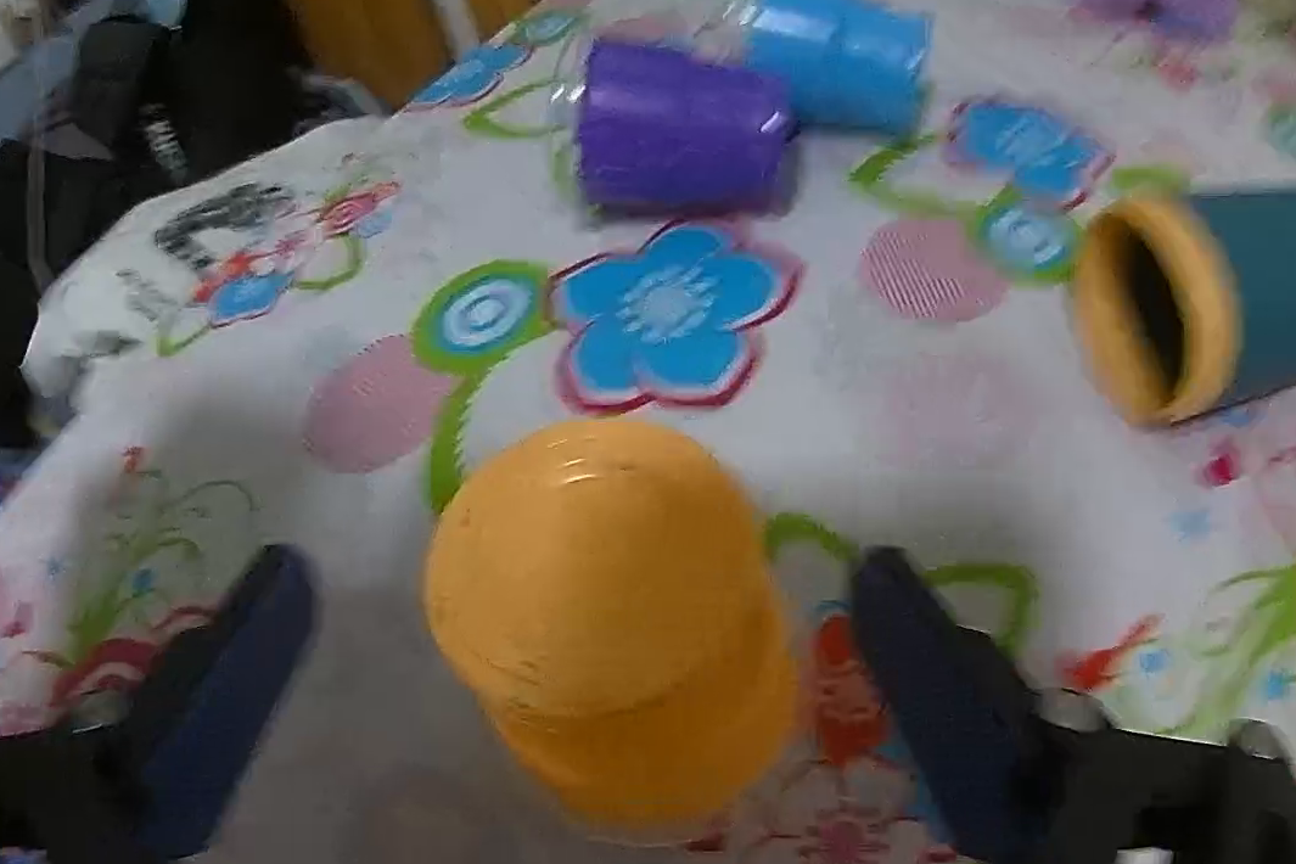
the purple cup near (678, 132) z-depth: 0.244 meters.
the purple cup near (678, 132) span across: 0.072 meters.
